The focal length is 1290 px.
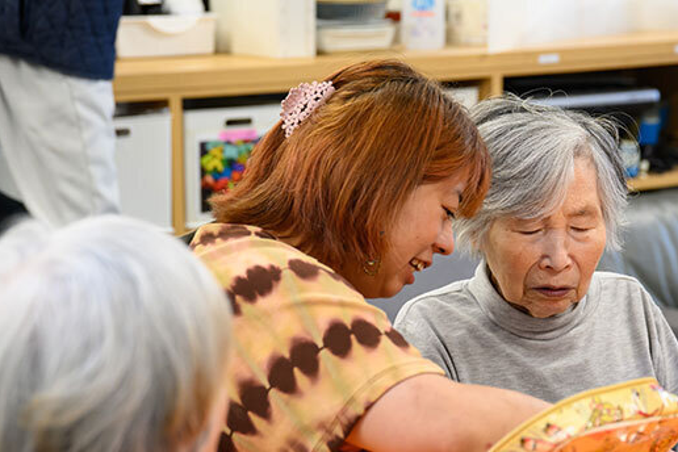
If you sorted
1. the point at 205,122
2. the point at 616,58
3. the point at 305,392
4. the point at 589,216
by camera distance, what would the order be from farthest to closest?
1. the point at 616,58
2. the point at 205,122
3. the point at 589,216
4. the point at 305,392

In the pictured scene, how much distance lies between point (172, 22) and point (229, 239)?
72.0 inches

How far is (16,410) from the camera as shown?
77cm

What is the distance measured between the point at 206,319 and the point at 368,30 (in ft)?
8.09

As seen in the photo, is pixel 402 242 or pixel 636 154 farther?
pixel 636 154

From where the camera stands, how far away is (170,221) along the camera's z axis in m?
2.97

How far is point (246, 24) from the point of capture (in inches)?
125

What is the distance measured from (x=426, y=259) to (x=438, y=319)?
0.36 meters

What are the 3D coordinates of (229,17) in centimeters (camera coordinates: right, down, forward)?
(-27, -52, 326)

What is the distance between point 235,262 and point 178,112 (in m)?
1.63

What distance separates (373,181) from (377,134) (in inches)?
2.1

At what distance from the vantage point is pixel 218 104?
3.14m

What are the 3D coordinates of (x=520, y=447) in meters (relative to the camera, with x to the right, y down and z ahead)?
(0.15, 0.19, 1.09)

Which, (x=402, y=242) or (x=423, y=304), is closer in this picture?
(x=402, y=242)

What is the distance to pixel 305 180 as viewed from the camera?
1.42 metres

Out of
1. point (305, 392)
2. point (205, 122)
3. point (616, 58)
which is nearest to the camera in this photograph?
point (305, 392)

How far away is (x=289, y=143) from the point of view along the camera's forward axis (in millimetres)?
1468

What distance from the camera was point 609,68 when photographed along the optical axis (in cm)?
374

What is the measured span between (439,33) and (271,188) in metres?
1.98

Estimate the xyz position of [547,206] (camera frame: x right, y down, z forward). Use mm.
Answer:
(287, -26, 1775)

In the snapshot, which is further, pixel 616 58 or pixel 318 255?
pixel 616 58

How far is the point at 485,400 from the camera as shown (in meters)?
1.22

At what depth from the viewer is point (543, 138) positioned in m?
1.80
